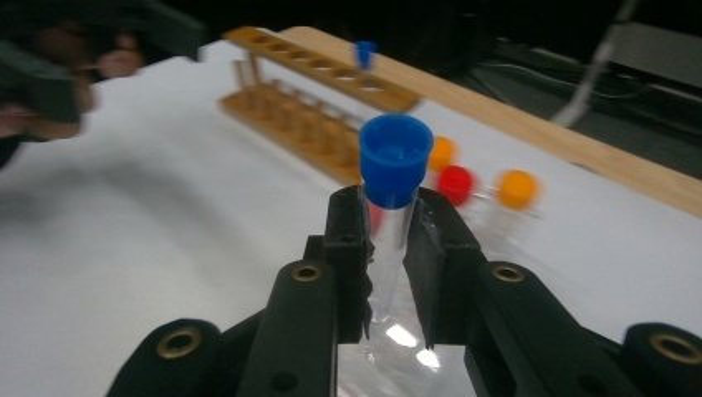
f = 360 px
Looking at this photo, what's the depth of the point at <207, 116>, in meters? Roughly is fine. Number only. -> 0.44
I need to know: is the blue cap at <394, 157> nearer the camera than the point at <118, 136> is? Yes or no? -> yes
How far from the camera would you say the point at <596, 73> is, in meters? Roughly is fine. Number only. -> 1.41
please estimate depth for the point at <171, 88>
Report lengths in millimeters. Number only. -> 483
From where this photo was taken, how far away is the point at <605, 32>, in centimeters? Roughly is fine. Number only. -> 173
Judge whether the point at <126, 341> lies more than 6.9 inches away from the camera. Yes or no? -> yes
